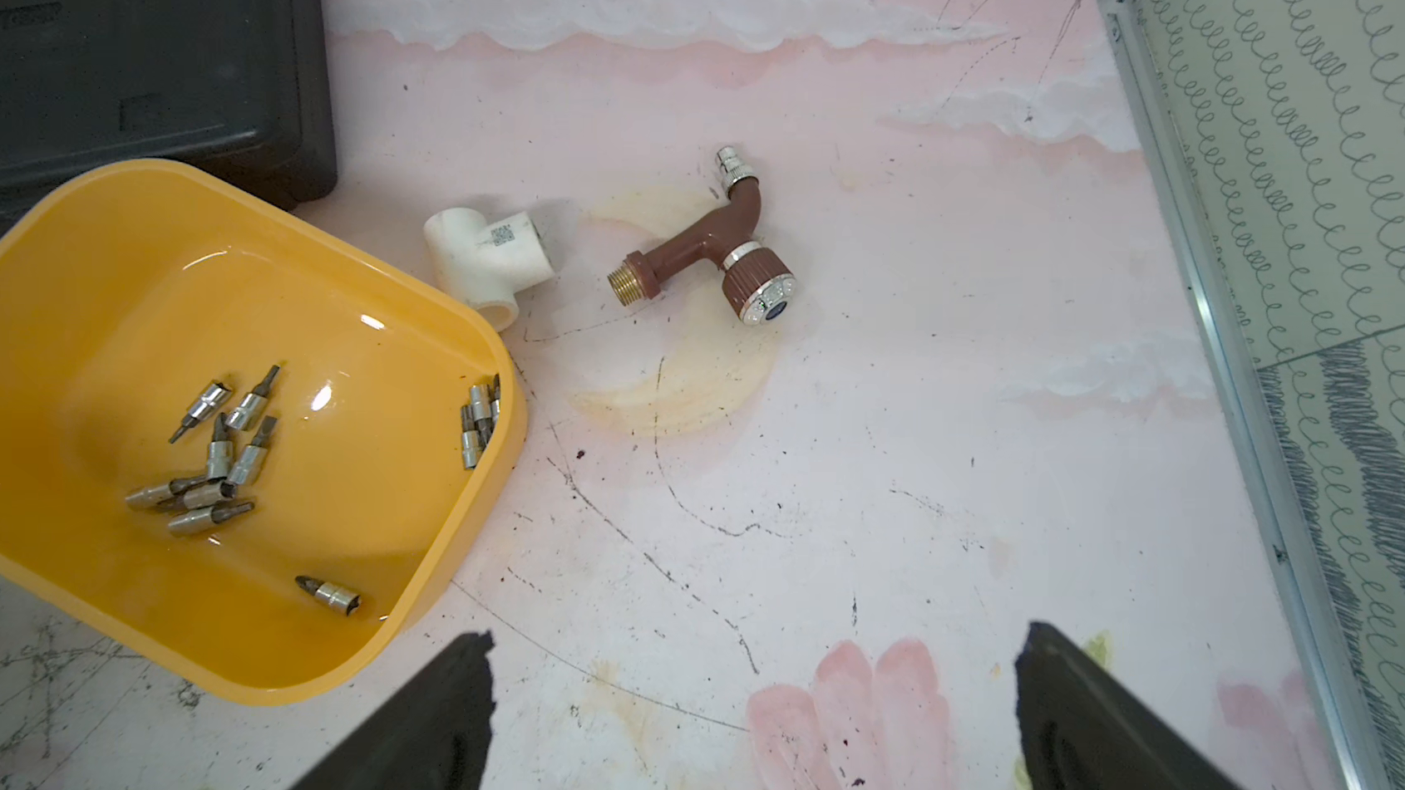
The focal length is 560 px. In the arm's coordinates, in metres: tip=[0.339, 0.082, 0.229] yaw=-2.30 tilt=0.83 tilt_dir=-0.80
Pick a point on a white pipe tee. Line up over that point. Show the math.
White pipe tee: at (487, 259)
Where the gripper would land: (717, 597)
Offset right in the image ≈ -0.129 m
Offset up in the image ≈ 0.155 m
Image right, in the arm's axes = (cos(yaw), sin(yaw)) = (cos(-2.30), sin(-2.30)) = (-0.666, -0.746)
Image up, in the arm's axes = (-sin(yaw), cos(yaw)) = (0.746, -0.666)
Move = offset right · image right + offset up · image up = -0.129 · (-0.666, -0.746) + 0.155 · (0.746, -0.666) = (0.202, -0.007) m
Target = tip + move = (0.339, 0.082) + (0.202, -0.007) = (0.541, 0.075) m
Length of the move = √(0.202² + (-0.007)²) = 0.202 m
Already lined up (within 0.02 m)? 0.202 ≥ 0.02, so no
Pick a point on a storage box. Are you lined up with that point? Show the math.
Storage box: at (305, 282)
Where the gripper would land: (717, 597)
Offset right in the image ≈ -0.240 m
Offset up in the image ≈ 0.152 m
Image right, in the arm's axes = (cos(yaw), sin(yaw)) = (cos(-2.30), sin(-2.30)) = (-0.666, -0.746)
Image up, in the arm's axes = (-sin(yaw), cos(yaw)) = (0.746, -0.666)
Move = offset right · image right + offset up · image up = -0.240 · (-0.666, -0.746) + 0.152 · (0.746, -0.666) = (0.273, 0.078) m
Target = tip + move = (0.339, 0.082) + (0.273, 0.078) = (0.612, 0.160) m
Length of the move = √(0.273² + 0.078²) = 0.284 m
Lined up (within 0.02 m)? 0.284 ≥ 0.02, so no
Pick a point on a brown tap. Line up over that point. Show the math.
Brown tap: at (722, 228)
Where the gripper would land: (717, 597)
Offset right in the image ≈ -0.004 m
Offset up in the image ≈ 0.186 m
Image right, in the arm's axes = (cos(yaw), sin(yaw)) = (cos(-2.30), sin(-2.30)) = (-0.666, -0.746)
Image up, in the arm's axes = (-sin(yaw), cos(yaw)) = (0.746, -0.666)
Move = offset right · image right + offset up · image up = -0.004 · (-0.666, -0.746) + 0.186 · (0.746, -0.666) = (0.141, -0.121) m
Target = tip + move = (0.339, 0.082) + (0.141, -0.121) = (0.480, -0.039) m
Length of the move = √(0.141² + (-0.121)²) = 0.186 m
Already lined up (within 0.02 m)? 0.186 ≥ 0.02, so no
